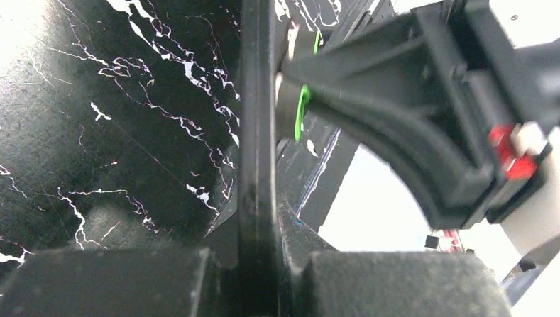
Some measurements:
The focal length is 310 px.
<question>Depth check: is pixel (x=168, y=114) in front of pixel (x=326, y=181) from the camera's point of view? Answer yes or no.</question>
<answer>Yes</answer>
<question>How far is pixel (x=385, y=34) from me, looking through this camera?</question>
<answer>Close to 167 mm.</answer>
<question>Please compare pixel (x=192, y=200) and pixel (x=143, y=98) and say which is nearer to the camera.</question>
<answer>Pixel (x=143, y=98) sits closer.</answer>
<question>Say the depth of pixel (x=109, y=200).</question>
<answer>Looks like 213 mm.</answer>
<question>For this image, is pixel (x=76, y=79) less than 370 mm away from the camera? Answer yes or no.</question>
<answer>Yes</answer>
<question>Please give distance of pixel (x=326, y=181) from pixel (x=109, y=200).</question>
<answer>Roughly 269 mm.</answer>
<question>Let me check the distance from pixel (x=192, y=200) to pixel (x=143, y=98).</question>
<answer>I get 93 mm.</answer>
<question>What's the straight distance from pixel (x=76, y=79) over to pixel (x=168, y=114)?</question>
<answer>Estimated: 68 mm.</answer>
